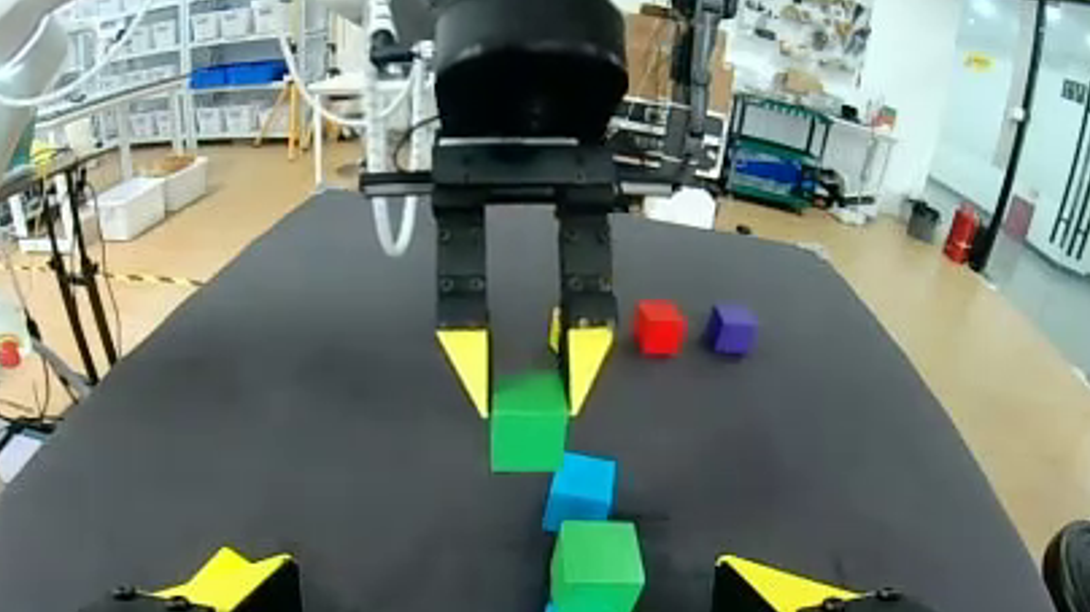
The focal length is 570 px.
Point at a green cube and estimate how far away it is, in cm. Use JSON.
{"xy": [597, 575], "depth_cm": 19.5}
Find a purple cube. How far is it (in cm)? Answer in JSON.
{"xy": [729, 324], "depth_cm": 43.6}
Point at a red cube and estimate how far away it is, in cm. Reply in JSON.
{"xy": [662, 330], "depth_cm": 42.7}
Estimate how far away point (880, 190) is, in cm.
408.9
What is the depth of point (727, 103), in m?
3.47
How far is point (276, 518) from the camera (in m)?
0.27
